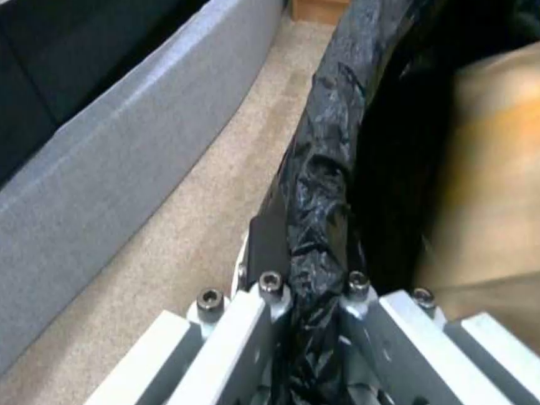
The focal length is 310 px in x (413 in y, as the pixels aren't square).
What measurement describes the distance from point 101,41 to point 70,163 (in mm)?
141

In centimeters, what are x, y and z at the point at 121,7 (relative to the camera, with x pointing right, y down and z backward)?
(-22.0, -21.8, -45.0)

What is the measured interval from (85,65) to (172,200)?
22.6cm

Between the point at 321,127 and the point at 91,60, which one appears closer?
the point at 321,127

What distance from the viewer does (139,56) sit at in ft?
1.651

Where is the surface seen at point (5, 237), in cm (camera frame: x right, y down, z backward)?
(-33.3, 3.3, -37.5)

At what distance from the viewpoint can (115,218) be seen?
50.2cm

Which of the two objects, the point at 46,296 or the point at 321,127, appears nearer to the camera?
the point at 321,127

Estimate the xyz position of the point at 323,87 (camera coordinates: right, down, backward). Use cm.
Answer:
(2.3, -3.6, -13.0)

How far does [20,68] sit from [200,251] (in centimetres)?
30.5

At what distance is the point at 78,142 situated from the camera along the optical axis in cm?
42.1

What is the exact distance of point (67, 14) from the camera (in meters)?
0.386

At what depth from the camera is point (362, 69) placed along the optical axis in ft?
0.422

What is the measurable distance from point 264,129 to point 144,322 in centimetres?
37.9

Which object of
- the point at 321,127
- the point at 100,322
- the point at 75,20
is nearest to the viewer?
the point at 321,127

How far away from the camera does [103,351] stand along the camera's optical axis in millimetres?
447

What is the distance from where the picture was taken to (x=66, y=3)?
38.1 centimetres

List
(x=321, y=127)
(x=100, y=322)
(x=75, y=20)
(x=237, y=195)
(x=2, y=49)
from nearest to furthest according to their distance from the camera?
(x=321, y=127) → (x=2, y=49) → (x=75, y=20) → (x=100, y=322) → (x=237, y=195)

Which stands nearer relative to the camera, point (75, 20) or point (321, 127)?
point (321, 127)

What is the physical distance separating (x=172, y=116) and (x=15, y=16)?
23.5 cm

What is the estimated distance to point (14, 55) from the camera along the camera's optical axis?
351mm

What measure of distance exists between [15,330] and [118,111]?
27.6 centimetres

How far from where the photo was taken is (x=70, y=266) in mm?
462
